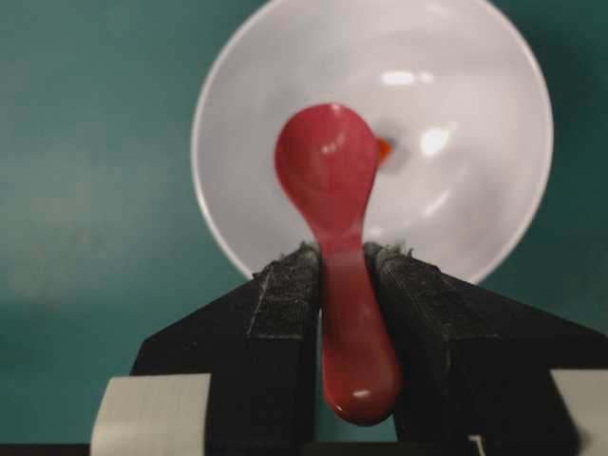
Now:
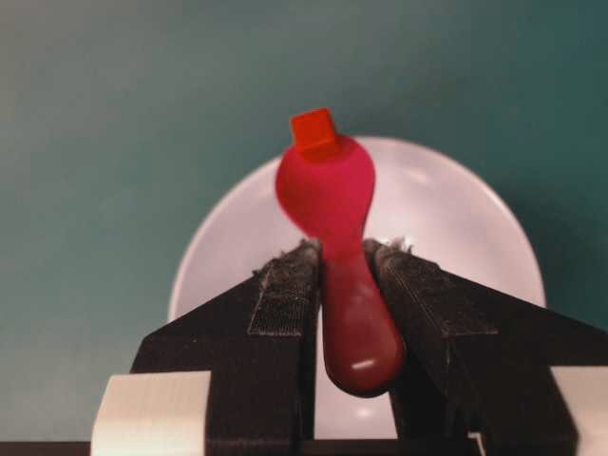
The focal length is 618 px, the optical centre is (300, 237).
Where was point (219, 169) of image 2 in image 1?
out of view
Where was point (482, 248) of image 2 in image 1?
[496, 90]
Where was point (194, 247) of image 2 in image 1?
[208, 82]
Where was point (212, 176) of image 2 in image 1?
out of view
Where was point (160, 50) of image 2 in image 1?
out of view
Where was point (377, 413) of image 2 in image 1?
[382, 241]
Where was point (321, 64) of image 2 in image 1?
out of view
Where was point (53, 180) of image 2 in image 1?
out of view
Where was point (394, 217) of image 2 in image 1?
[410, 51]
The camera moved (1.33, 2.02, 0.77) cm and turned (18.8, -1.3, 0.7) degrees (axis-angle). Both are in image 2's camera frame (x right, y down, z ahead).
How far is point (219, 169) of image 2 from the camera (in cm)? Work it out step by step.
Same point in image 1: out of view, so can't triangulate
Estimated depth: about 38.4 cm
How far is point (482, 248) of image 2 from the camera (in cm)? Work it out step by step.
Same point in image 1: (496, 90)
Lens distortion: small
With the camera's turn undone = (496, 90) rotated by (-18.8, 1.3, -0.7) degrees = (506, 293)
Parallax in y = 293 - 248 = 45 px
Pixels from centre = 293 - 237 = 56 px
Depth = (focal length * move down - pixels from centre * move ahead) / parallax = (618 * 2.02 - 56 * 0.77) / 45 = (1248.36 - 43.12) / 45 = 1205.24 / 45 = 26.8 cm
